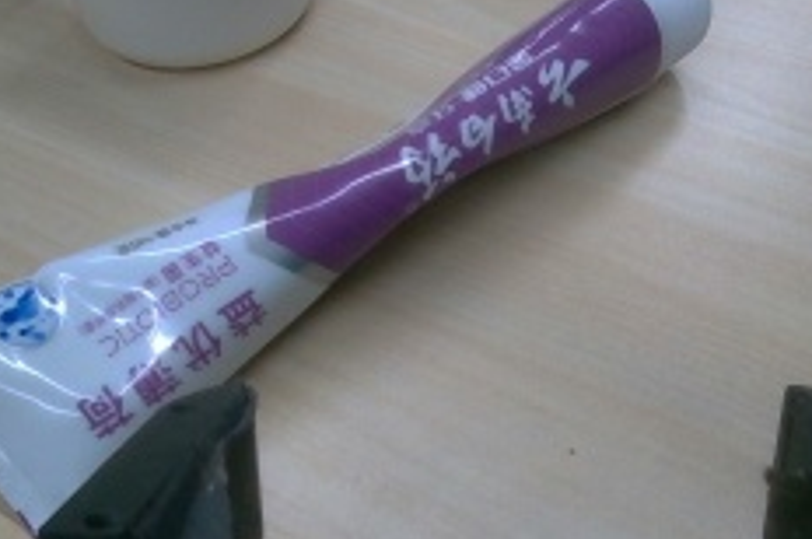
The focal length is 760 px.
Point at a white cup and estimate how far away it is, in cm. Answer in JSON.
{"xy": [180, 12], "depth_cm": 20.4}
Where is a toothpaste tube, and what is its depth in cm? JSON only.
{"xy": [43, 365], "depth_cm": 13.5}
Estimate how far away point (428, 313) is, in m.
0.170
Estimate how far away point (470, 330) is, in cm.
16.7
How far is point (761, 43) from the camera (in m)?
0.217
